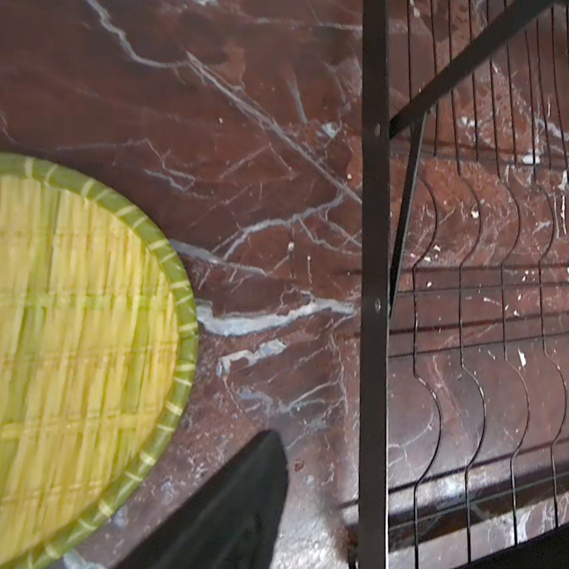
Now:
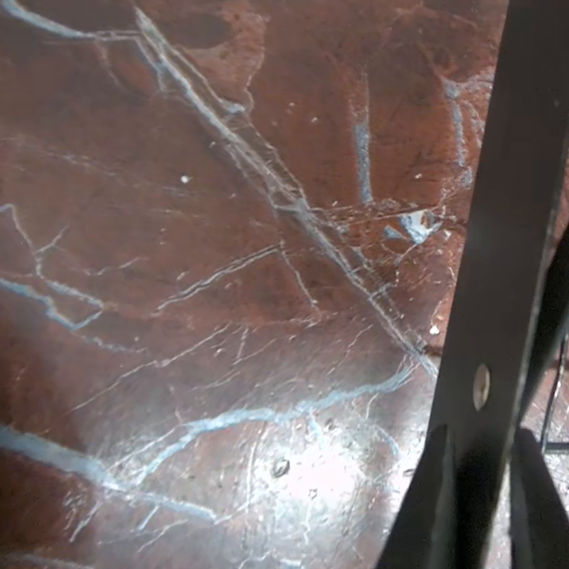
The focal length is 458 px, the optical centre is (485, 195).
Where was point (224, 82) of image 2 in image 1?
[230, 78]
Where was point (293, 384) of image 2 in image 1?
[288, 206]
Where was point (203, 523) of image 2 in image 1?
[259, 276]
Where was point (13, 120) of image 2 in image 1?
[142, 103]
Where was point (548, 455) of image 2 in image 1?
[420, 231]
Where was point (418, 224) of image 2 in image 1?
[330, 129]
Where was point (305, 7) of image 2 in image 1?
[259, 43]
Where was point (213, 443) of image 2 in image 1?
[256, 237]
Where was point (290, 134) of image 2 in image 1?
[263, 96]
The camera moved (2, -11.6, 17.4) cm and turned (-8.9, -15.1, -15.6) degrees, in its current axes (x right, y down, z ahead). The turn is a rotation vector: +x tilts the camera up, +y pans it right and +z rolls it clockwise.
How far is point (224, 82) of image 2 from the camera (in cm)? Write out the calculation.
Same point in image 1: (230, 78)
Lens distortion: small, but non-square pixels can throw off triangulation
Estimated depth: about 12.7 cm
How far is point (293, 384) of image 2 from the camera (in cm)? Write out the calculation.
Same point in image 1: (288, 206)
Lens distortion: small, but non-square pixels can throw off triangulation
Estimated depth: about 13.7 cm
